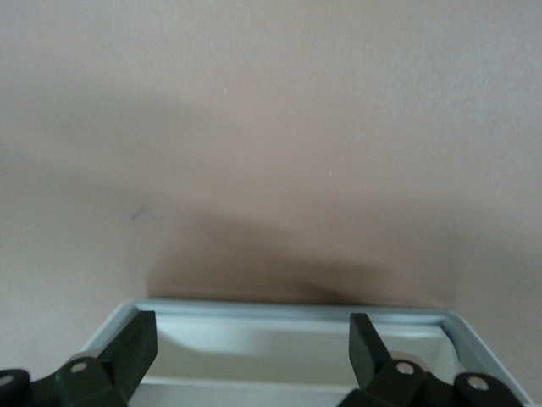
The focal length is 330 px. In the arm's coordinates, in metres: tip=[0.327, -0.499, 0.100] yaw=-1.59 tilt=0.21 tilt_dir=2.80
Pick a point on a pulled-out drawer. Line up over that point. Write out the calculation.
Pulled-out drawer: at (295, 315)
Going straight down, the gripper lands at: (269, 245)
Gap right in the image ≈ 0.022 m
Gap up in the image ≈ -0.057 m
Image right, in the arm's axes = (cos(yaw), sin(yaw)) = (cos(-1.59), sin(-1.59)) = (-0.019, -1.000)
Image up, in the arm's axes = (-sin(yaw), cos(yaw)) = (1.000, -0.019)
Move = gap right · image right + gap up · image up = 0.022 · (-0.019, -1.000) + (-0.057) · (1.000, -0.019) = (-0.057, -0.021) m
New position = tip + move = (0.327, -0.499) + (-0.057, -0.021) = (0.270, -0.520) m
Distance to move = √((-0.057)² + (-0.021)²) = 0.061 m
Lined up already (within 0.02 m)? 0.061 ≥ 0.02, so no
